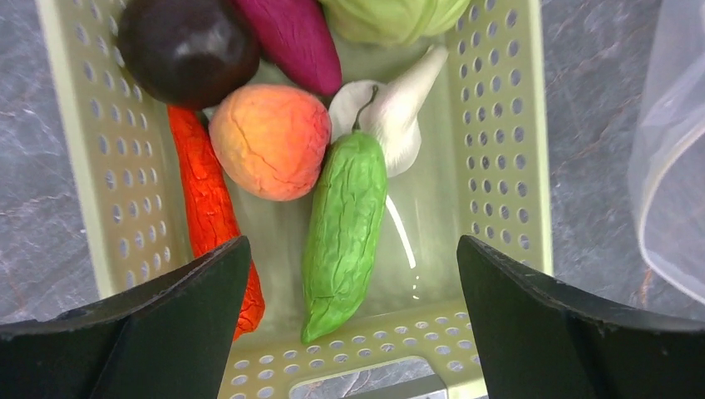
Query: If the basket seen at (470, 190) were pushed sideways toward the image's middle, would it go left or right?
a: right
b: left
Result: b
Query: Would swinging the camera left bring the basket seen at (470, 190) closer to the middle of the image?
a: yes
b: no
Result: b
